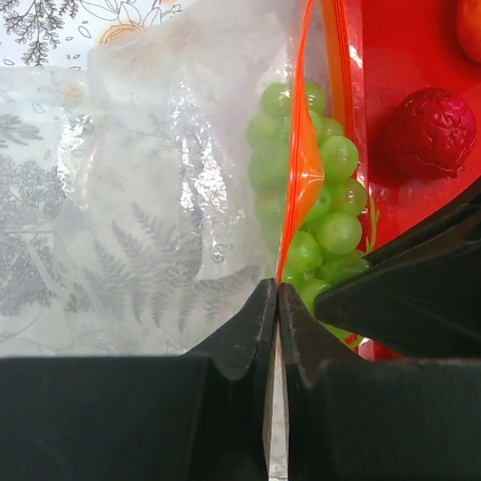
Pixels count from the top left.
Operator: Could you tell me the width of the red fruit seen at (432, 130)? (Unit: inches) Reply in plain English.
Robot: About 2.4 inches across.
